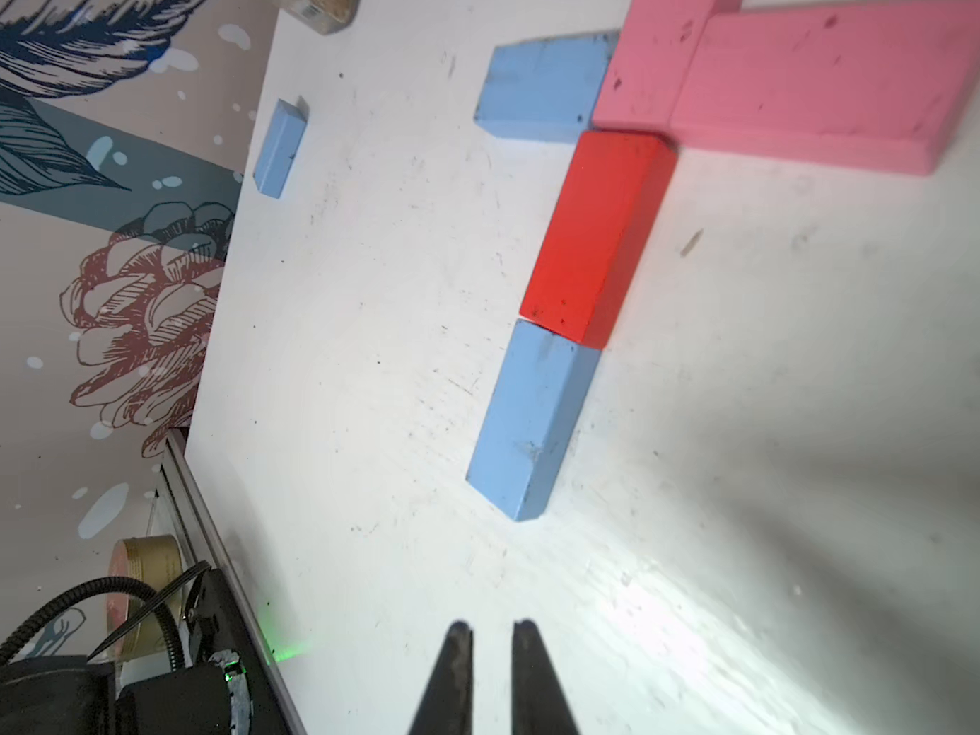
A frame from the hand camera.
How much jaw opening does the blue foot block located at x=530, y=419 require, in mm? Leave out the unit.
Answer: 31
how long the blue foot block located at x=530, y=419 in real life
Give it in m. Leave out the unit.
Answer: 0.059
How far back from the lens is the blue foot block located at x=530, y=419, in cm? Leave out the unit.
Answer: 16.1
